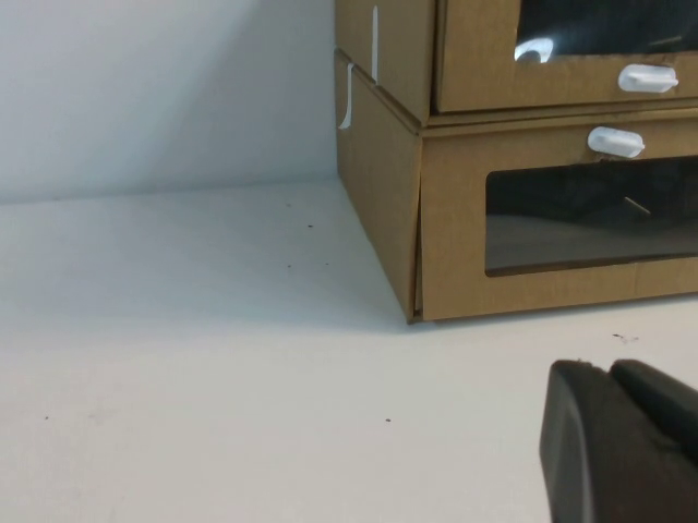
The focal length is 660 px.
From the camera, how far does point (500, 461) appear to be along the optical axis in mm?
345

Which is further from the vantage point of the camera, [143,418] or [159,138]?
[159,138]

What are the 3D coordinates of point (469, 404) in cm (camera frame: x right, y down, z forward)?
(7.2, 7.9, 38.5)

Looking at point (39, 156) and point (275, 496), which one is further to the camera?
point (39, 156)

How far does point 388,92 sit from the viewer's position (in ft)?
1.56

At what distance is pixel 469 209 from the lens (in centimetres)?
43.0

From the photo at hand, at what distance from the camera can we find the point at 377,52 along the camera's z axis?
496mm

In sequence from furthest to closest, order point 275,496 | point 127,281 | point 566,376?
point 127,281 → point 275,496 → point 566,376

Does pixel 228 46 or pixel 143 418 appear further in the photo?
pixel 228 46

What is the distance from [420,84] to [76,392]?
0.918ft

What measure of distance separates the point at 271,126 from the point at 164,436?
410 millimetres

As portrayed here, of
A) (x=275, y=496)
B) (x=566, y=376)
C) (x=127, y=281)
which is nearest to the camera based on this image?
(x=566, y=376)

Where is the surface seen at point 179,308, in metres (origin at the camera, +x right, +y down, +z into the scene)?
(-0.122, 0.030, 0.492)

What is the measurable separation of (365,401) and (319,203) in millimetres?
316

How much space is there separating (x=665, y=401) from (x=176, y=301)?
0.45 m

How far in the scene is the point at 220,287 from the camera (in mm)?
519

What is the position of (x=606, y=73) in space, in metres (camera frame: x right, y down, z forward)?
(0.157, -0.116, 0.401)

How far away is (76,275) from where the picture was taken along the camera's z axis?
546 millimetres

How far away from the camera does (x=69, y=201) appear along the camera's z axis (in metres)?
0.70

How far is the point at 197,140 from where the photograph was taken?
0.69 metres

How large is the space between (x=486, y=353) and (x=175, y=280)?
253 mm

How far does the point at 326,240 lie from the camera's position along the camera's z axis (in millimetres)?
592

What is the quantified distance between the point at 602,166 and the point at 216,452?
12.29 inches
